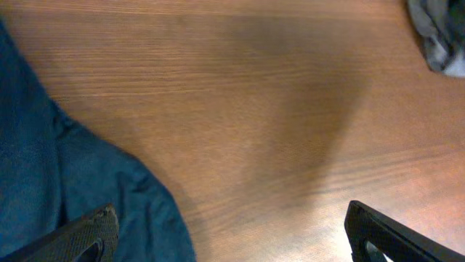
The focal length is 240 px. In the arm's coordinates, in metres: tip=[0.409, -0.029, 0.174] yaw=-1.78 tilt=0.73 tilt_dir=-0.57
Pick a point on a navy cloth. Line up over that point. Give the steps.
Navy cloth: pixel (68, 173)
Going straight down, the gripper lands at: (183, 193)
Offset right in the picture ~ -0.110 m
Offset up in the picture ~ 0.019 m
Picture right, in the arm's axes = (cos(yaw), sin(yaw)) = (cos(-1.78), sin(-1.78)) = (-0.208, -0.978)
Picture up, in the arm's axes = (-sin(yaw), cos(yaw)) = (0.978, -0.208)
Move = offset right * picture right + offset up * picture up = -0.110 * (-0.208, -0.978) + 0.019 * (0.978, -0.208) = (0.041, 0.104) m
New position = tip + move = (0.409, -0.029) + (0.041, 0.104) = (0.450, 0.075) m
Distance to move = sqrt(0.041**2 + 0.104**2) = 0.112 m
Lined up to begin with (within 0.02 m)? 0.112 >= 0.02, so no
